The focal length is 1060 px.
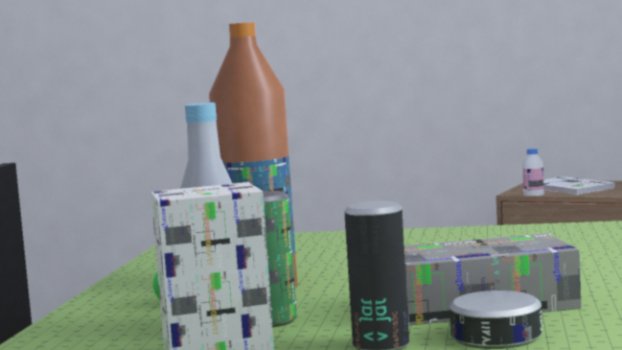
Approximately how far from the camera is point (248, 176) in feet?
3.954

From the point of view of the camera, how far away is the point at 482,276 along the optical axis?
41.56 inches

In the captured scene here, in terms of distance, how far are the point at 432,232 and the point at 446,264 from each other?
19.14 inches

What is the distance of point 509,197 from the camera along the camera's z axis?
9.467 ft

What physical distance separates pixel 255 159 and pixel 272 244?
0.162 meters

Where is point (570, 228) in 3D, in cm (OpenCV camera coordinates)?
(36.7, 7.6, 149.4)

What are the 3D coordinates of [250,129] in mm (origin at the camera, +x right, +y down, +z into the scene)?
(-68, -51, 1199)

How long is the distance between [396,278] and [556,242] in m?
0.233

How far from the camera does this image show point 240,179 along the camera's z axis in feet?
3.961

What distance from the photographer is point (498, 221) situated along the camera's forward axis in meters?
2.910

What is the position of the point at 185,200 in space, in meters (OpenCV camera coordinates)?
(-0.109, 0.022, 0.927)

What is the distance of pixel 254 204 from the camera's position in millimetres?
942

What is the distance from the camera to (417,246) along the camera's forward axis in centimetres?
113.0

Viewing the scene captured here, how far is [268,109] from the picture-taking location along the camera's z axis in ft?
3.950

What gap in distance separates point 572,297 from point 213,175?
0.381m

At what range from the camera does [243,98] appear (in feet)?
3.917
